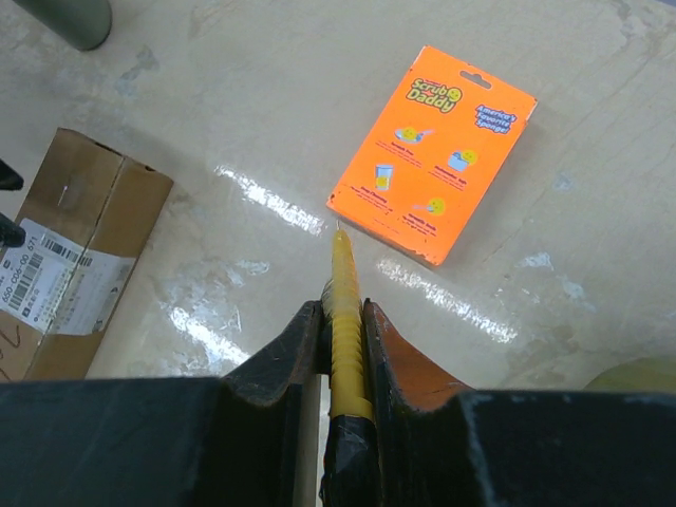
The actual length of the orange box located at (426, 164) is close to 6.1 inches.
Measured across, the orange box located at (426, 164) comes to 4.0 inches.
The segment joining the orange box located at (426, 164) and the white label located at (61, 287) has a length of 12.2 inches.
